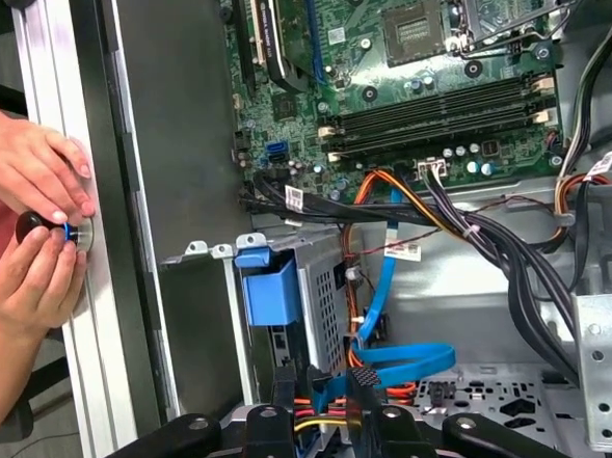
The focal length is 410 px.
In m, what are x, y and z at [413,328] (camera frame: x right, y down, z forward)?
(0.089, 0.083, 0.346)

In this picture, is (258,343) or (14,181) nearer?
(258,343)

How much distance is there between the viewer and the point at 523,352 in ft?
1.040

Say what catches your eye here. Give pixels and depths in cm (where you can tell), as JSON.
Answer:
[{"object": "small knob", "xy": [69, 230], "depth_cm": 44.5}, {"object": "blue SATA cable", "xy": [402, 362]}]

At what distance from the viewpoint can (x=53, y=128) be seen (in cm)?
48.0

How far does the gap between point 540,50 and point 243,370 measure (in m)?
0.281

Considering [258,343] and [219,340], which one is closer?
[258,343]

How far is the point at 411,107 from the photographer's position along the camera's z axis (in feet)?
1.010

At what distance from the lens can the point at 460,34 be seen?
294 mm

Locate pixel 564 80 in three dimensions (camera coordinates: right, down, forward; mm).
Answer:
(178, -102, 284)

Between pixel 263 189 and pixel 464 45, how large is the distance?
0.581 feet

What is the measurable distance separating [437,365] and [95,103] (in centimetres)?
22.0

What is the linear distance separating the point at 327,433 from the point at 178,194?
169mm

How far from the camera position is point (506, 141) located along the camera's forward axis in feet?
0.961

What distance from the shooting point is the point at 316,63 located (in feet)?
1.063

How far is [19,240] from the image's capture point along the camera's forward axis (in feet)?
1.425

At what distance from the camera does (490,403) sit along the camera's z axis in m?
0.286

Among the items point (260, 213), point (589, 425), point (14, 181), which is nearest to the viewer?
point (589, 425)
